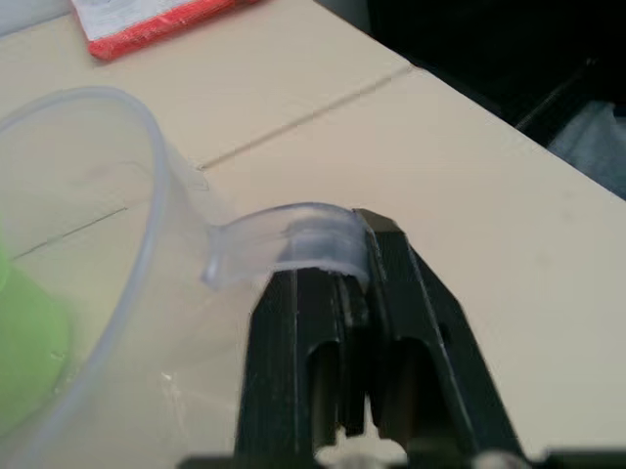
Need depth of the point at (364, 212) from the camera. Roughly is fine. About 3 in.
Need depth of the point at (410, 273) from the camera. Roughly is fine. About 3 in.
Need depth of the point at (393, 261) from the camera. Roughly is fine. About 3 in.
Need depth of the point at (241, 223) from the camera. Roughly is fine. About 3 in.
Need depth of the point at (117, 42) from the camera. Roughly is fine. About 16 in.
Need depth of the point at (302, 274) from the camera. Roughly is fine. About 3 in.
